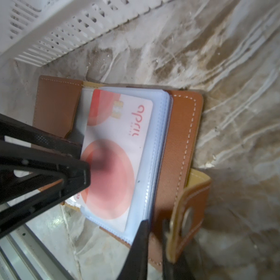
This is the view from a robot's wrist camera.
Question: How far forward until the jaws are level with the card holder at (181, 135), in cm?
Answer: 2.1 centimetres

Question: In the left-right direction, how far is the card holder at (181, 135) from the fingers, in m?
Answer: 0.017 metres right

